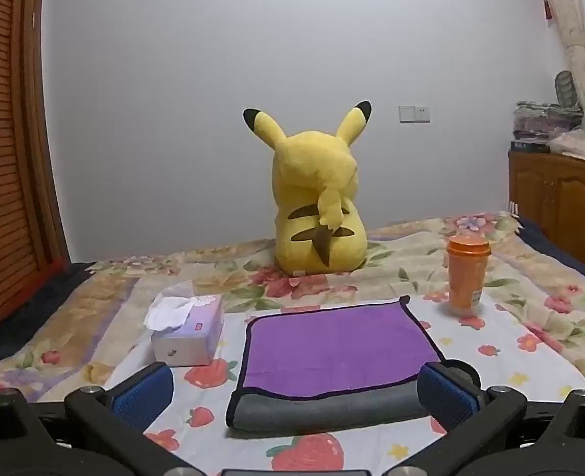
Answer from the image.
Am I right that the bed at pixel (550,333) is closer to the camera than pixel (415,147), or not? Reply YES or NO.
YES.
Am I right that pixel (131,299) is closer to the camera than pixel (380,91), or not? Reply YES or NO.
YES.
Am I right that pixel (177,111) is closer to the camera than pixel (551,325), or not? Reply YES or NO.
NO.
